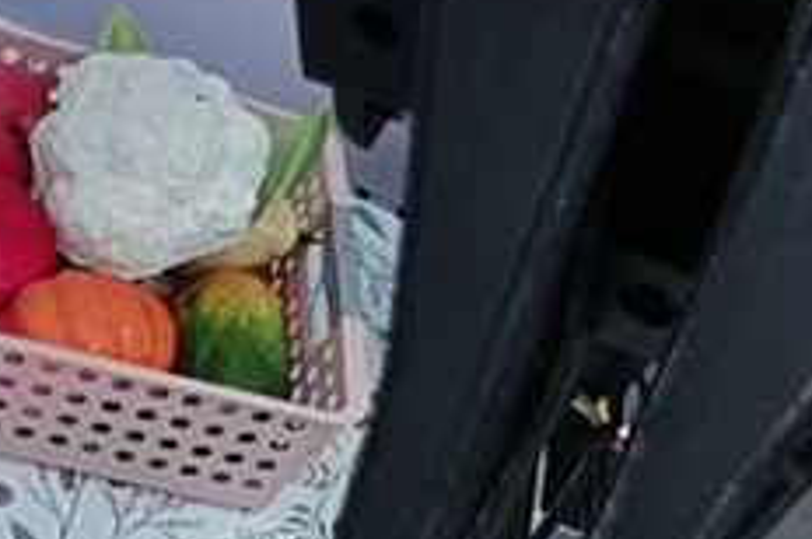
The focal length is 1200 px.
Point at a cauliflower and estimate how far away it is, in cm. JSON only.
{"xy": [152, 152], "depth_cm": 50.4}
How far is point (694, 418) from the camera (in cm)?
8.2
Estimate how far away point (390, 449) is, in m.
0.087
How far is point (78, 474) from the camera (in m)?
0.519
